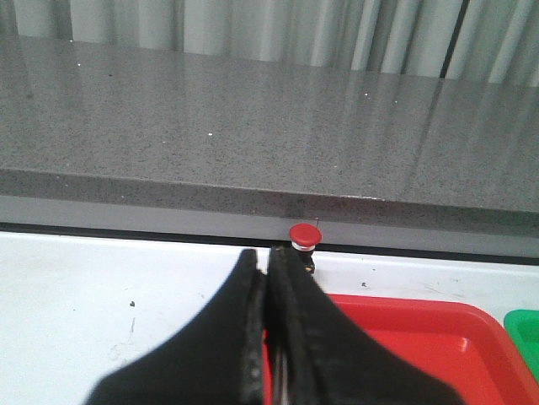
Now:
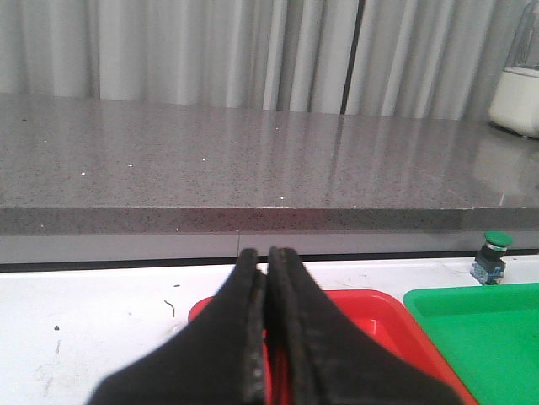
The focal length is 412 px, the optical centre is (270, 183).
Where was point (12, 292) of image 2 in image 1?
[93, 260]
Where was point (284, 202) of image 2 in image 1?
[371, 192]
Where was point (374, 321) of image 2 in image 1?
[465, 340]
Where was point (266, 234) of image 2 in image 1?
[349, 224]
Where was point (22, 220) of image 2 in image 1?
[104, 190]
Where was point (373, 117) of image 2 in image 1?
[479, 84]
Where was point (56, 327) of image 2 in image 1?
[132, 303]
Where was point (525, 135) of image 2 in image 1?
out of view
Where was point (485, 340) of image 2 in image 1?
out of view
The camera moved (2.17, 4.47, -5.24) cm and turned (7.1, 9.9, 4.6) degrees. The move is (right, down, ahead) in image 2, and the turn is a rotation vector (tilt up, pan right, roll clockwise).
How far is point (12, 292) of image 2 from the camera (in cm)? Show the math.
Same point in image 1: (93, 260)
Lens distortion: small
With the camera's turn undone = (93, 260) rotated by (-7.1, -9.9, -4.6) degrees = (3, 344)
Parallax in y = 344 - 292 = 52 px
Pixels from centre = 344 - 183 = 161 px
Depth = (focal length * move down - pixels from centre * move ahead) / parallax = (412 * 4.47 - 161 * (-5.24)) / 52 = (1841.64 - (-843.64)) / 52 = 2685.28 / 52 = 51.6 cm
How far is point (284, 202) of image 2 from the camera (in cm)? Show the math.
Same point in image 1: (371, 192)
Lens distortion: small
With the camera's turn undone = (371, 192) rotated by (-7.1, -9.9, -4.6) degrees = (301, 237)
Parallax in y = 237 - 202 = 35 px
Pixels from centre = 237 - 183 = 54 px
Depth = (focal length * move down - pixels from centre * move ahead) / parallax = (412 * 4.47 - 54 * (-5.24)) / 35 = (1841.64 - (-282.96)) / 35 = 2124.6 / 35 = 60.7 cm
